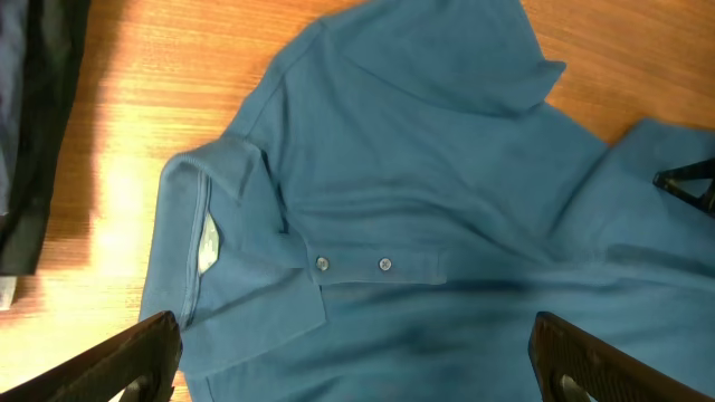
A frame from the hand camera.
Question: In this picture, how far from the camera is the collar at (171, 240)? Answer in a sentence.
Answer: The photo places the collar at (171, 240) at a depth of 293 millimetres.

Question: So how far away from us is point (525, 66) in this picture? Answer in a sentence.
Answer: Point (525, 66) sits 385 millimetres from the camera.

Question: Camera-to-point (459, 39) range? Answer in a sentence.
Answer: The range from the camera to point (459, 39) is 365 millimetres.

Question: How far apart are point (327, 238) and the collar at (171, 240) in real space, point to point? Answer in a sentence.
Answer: Going straight from point (327, 238) to the collar at (171, 240) covers 129 millimetres.

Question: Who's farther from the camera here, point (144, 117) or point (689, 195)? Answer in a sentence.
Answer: Of point (144, 117) and point (689, 195), the one farther from the camera is point (689, 195).

